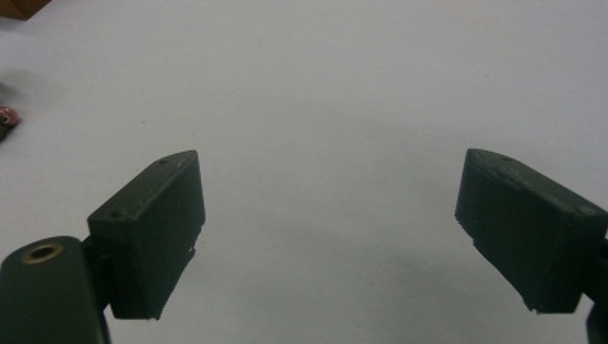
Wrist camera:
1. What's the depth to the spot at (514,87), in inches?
6.7 inches
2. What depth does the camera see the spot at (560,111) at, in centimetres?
16.0 centimetres
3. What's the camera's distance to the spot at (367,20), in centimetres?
20.6 centimetres
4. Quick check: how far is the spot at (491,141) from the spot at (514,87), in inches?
1.6 inches
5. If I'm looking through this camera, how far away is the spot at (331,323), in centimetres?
11.4 centimetres
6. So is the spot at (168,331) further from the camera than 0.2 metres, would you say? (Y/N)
N
